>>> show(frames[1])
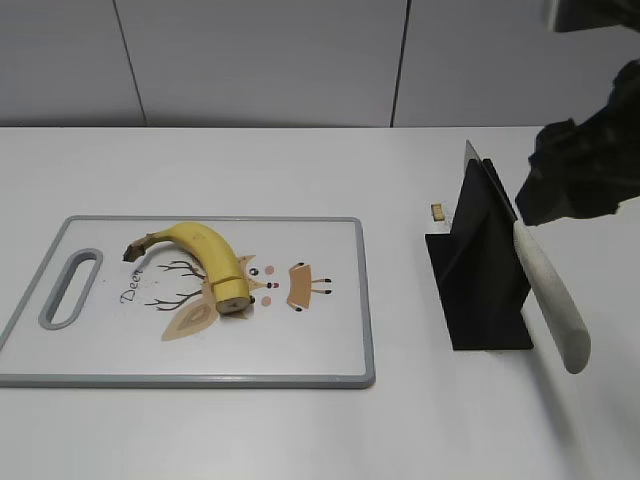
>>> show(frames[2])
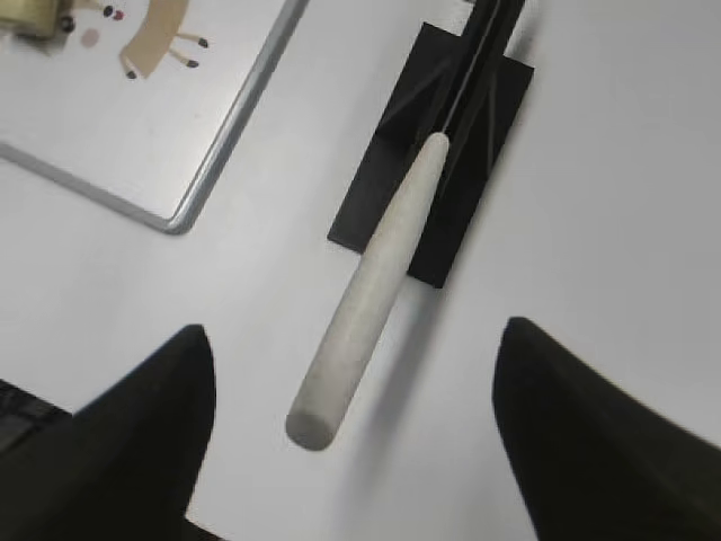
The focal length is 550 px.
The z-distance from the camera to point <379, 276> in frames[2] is 201 mm.
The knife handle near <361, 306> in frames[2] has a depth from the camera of 198 mm.
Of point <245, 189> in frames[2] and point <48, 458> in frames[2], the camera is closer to point <48, 458> in frames[2].
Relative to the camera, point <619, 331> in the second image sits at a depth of 345 mm.
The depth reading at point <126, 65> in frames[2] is 353 mm.
